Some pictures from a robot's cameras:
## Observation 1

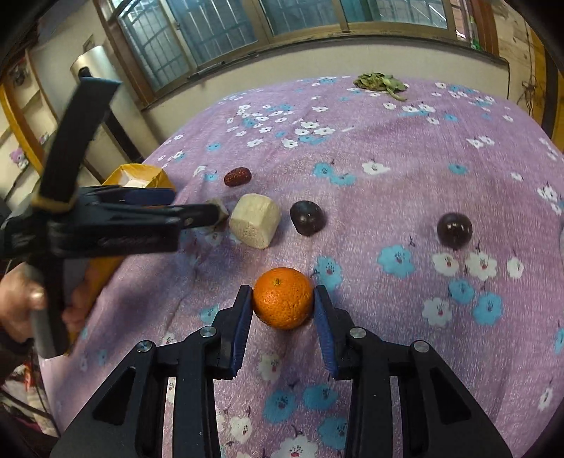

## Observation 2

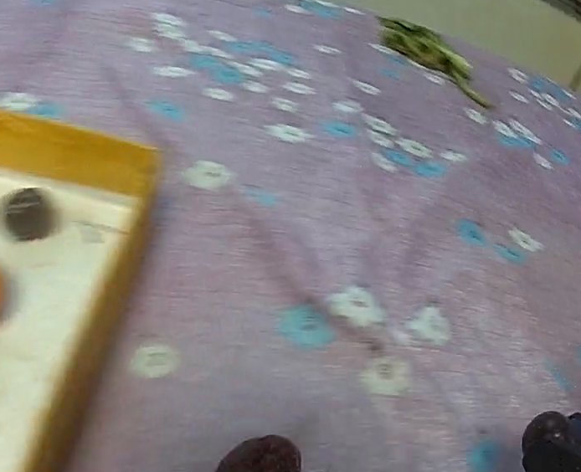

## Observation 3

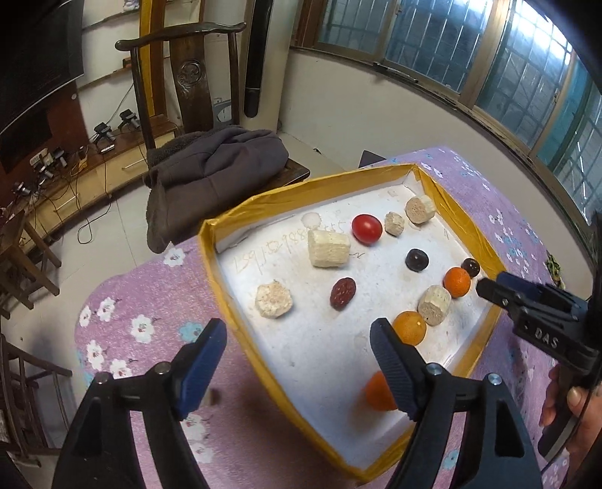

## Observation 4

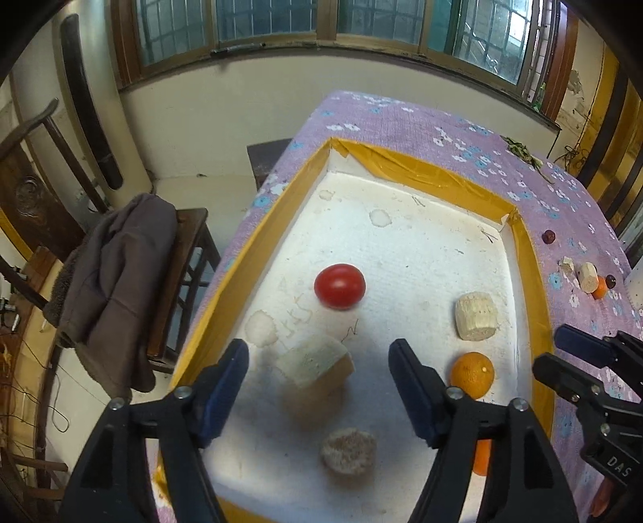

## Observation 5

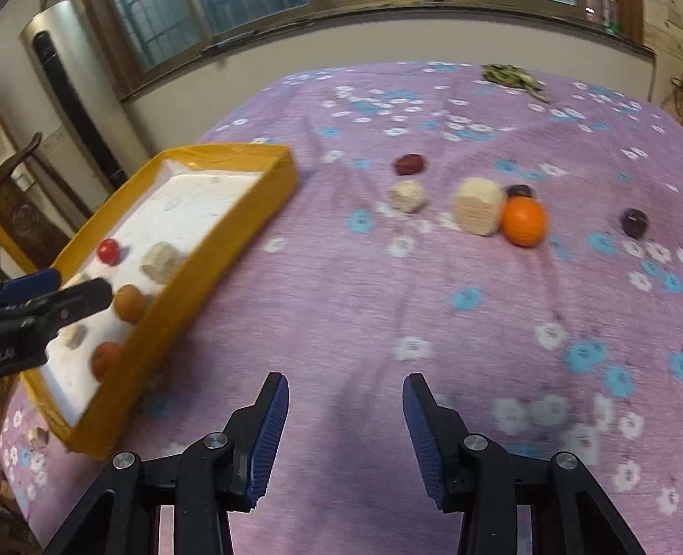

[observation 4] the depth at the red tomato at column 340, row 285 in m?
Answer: 0.151
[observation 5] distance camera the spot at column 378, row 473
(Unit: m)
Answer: 0.131
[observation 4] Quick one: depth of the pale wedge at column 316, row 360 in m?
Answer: 0.119
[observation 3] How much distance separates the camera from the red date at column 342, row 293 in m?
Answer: 0.186
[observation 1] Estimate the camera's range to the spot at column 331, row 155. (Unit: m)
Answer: 0.212
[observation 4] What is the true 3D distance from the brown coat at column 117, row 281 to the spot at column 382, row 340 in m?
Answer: 0.546
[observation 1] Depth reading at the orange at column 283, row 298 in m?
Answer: 0.105
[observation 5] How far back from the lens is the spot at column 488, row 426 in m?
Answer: 0.133
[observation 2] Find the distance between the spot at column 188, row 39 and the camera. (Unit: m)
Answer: 0.430
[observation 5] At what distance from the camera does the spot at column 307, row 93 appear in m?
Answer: 0.471
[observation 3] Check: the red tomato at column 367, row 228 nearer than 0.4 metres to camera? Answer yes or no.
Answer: yes
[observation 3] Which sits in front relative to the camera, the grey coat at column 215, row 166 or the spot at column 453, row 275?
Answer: spot at column 453, row 275
